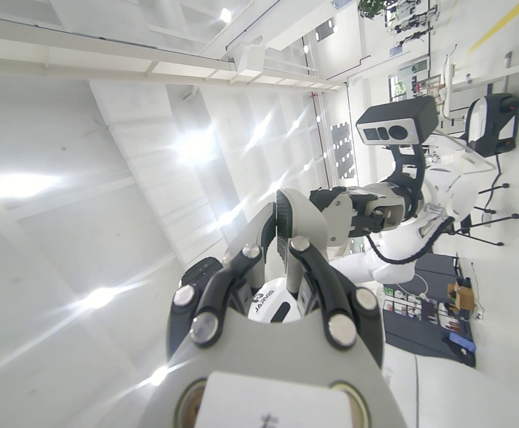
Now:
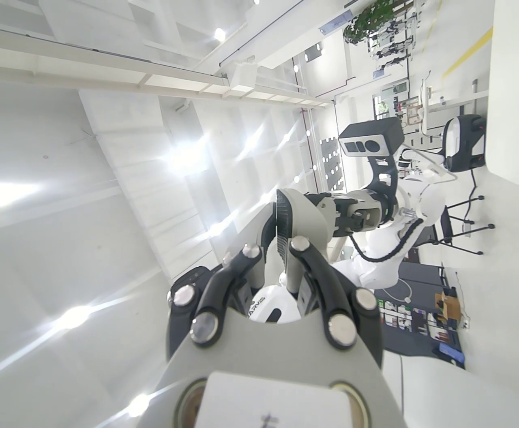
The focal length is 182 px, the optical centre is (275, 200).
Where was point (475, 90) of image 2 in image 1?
[508, 64]
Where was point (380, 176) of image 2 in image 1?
[403, 166]
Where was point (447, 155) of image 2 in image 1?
[470, 139]
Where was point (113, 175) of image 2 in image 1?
[126, 166]
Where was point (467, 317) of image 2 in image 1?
[481, 308]
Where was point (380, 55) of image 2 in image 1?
[398, 29]
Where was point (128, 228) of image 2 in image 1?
[143, 217]
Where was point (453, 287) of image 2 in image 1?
[468, 278]
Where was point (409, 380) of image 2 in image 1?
[424, 379]
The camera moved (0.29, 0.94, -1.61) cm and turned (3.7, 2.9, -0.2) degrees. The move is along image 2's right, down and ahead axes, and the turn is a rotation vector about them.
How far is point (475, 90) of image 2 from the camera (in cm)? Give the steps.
In image 1: (508, 64)
Lens distortion: too large to triangulate
Depth ≈ 183.4 cm
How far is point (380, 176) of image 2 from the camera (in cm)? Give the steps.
In image 1: (403, 166)
Lens distortion: small
With the camera's turn undone = (403, 166) rotated by (-3.7, -2.9, 0.2) degrees = (389, 179)
Disparity in x = 389 - 380 = 9 px, too small to triangulate
Depth ≈ 25.5 cm
